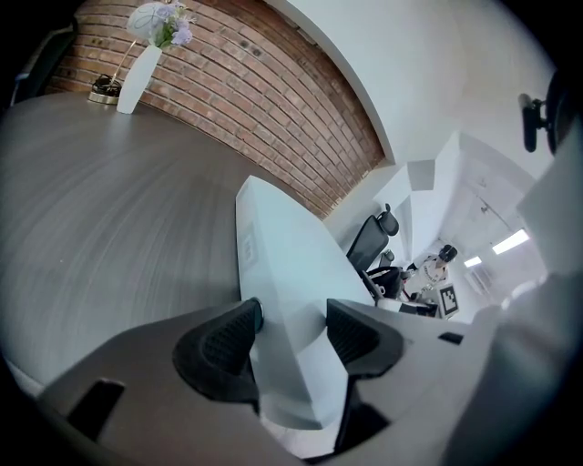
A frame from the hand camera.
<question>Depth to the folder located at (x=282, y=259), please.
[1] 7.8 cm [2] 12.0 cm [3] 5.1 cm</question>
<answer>[2] 12.0 cm</answer>
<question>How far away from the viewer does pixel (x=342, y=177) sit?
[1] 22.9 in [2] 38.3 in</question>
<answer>[2] 38.3 in</answer>
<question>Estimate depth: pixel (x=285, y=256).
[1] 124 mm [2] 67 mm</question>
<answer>[1] 124 mm</answer>
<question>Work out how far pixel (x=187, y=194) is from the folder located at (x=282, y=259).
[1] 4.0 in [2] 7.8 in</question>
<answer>[2] 7.8 in</answer>
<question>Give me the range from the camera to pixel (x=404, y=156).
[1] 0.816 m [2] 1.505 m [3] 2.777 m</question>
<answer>[1] 0.816 m</answer>
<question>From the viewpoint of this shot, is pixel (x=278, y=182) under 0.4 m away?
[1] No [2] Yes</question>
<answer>[1] No</answer>
